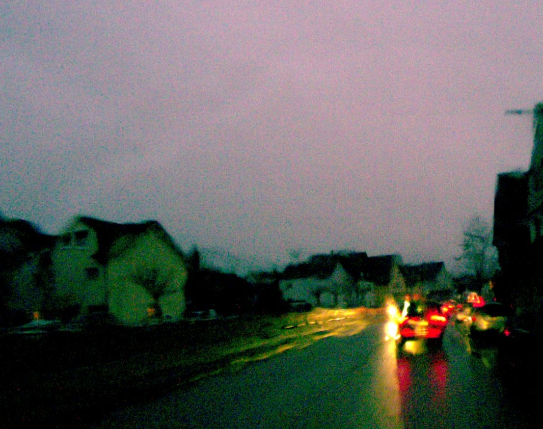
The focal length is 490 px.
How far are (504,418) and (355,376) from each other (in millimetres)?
4540

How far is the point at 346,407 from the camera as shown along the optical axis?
6.93 metres

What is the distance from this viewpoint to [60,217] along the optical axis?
4428 cm

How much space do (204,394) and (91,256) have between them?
117 ft

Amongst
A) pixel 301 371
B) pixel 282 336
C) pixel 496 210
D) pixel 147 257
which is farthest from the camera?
pixel 147 257

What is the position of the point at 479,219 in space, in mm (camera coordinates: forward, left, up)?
(23316, -10257, -73)

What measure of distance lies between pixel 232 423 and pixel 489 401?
3.75 meters

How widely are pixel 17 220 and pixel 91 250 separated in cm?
839

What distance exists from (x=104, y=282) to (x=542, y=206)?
32744 millimetres

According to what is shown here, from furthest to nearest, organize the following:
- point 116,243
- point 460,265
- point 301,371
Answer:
point 116,243 > point 460,265 > point 301,371

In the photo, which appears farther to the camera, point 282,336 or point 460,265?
point 460,265

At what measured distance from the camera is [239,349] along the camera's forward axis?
49.7ft

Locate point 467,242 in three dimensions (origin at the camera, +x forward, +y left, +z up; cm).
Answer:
(2295, -950, -120)

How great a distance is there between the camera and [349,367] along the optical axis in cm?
1142

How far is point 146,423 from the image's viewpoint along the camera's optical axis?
6.84 m

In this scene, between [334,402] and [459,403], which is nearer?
[459,403]

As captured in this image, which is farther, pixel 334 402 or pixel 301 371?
pixel 301 371

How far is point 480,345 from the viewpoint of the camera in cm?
1494

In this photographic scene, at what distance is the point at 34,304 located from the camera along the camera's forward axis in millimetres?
45572

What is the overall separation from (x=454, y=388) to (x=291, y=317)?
14.2 meters

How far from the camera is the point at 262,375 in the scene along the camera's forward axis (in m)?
10.9

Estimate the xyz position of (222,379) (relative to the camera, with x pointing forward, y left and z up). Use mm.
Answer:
(10319, 980, -3335)

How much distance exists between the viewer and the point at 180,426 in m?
6.65
